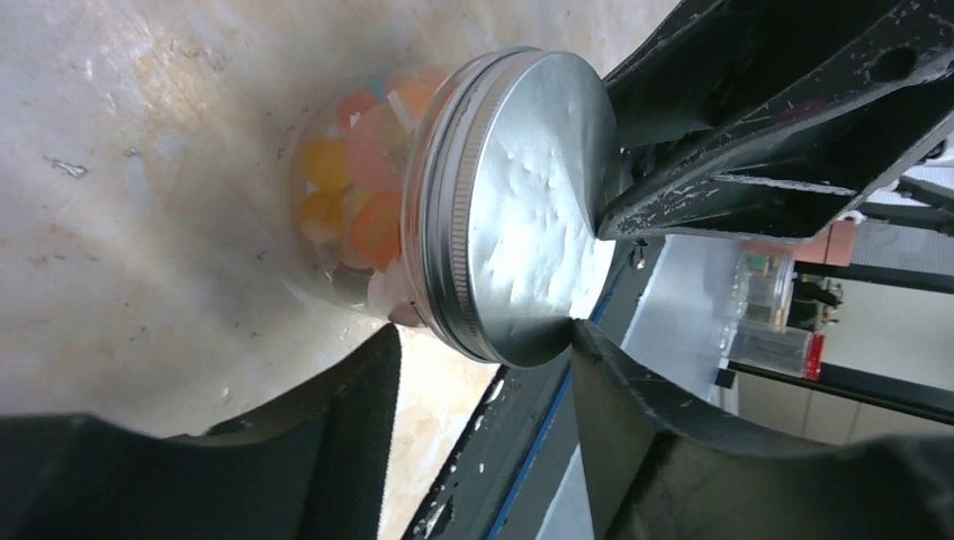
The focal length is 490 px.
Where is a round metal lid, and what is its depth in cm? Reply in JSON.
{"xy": [528, 154], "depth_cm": 11.5}
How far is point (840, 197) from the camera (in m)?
0.153
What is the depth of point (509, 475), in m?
0.268
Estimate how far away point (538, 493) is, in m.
0.297
